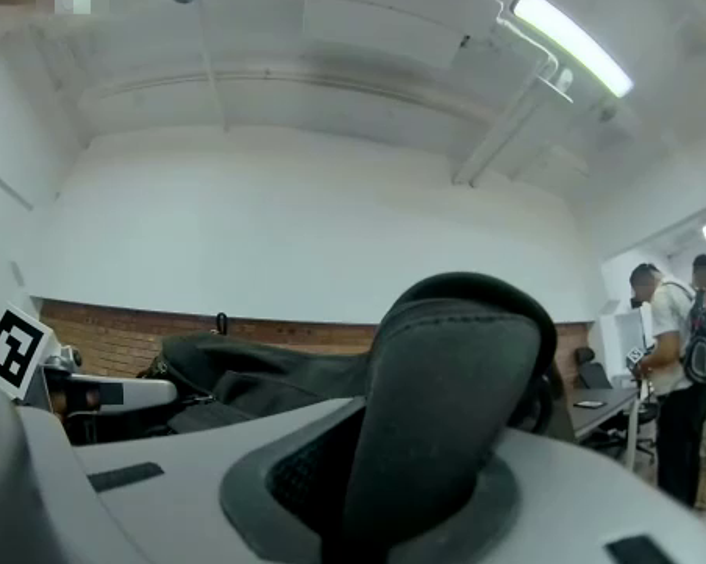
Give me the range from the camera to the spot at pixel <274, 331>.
146cm
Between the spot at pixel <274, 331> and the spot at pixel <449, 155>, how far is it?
215cm
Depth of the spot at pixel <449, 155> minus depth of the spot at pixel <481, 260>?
27cm
